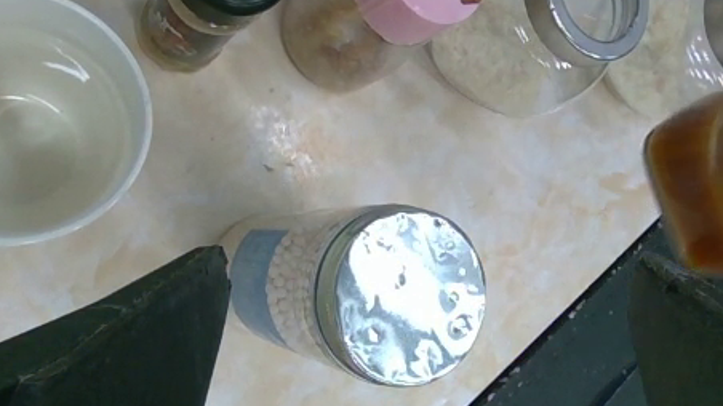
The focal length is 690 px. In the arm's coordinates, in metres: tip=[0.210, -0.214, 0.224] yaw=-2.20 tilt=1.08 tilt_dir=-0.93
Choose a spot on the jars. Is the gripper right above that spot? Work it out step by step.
Jars: at (394, 294)
Where the gripper would land: (299, 271)
Gap right in the picture ≈ 0.025 m
Gap up in the picture ≈ -0.008 m
Picture right, in the arm's axes = (cos(yaw), sin(yaw)) = (cos(-2.20), sin(-2.20)) = (-0.589, -0.808)
Picture up, in the arm's axes = (-sin(yaw), cos(yaw)) = (0.808, -0.589)
Move = gap right × picture right + gap up × picture up = 0.025 × (-0.589, -0.808) + (-0.008) × (0.808, -0.589) = (-0.021, -0.015) m
New position = tip + move = (0.210, -0.214) + (-0.021, -0.015) = (0.189, -0.229) m
Length of the move = √((-0.021)² + (-0.015)²) = 0.026 m
Lined up (within 0.02 m)? 0.026 ≥ 0.02, so no
